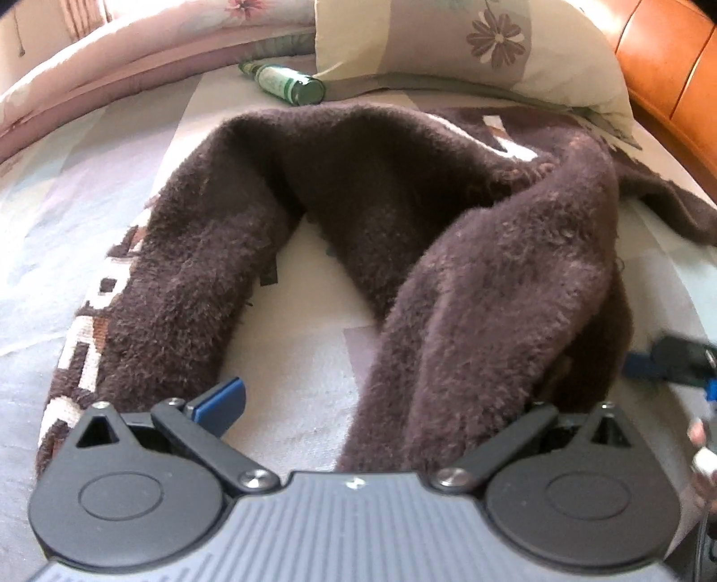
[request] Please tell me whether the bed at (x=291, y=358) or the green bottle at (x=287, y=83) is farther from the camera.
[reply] green bottle
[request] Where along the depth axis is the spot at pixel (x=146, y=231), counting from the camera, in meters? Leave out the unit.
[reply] 0.216
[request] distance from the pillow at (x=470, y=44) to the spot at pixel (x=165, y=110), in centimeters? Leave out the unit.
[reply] 50.0
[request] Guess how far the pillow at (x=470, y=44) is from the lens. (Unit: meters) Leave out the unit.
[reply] 0.389
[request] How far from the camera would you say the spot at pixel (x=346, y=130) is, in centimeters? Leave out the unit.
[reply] 23.6
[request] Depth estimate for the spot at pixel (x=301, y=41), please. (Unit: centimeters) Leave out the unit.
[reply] 52.3
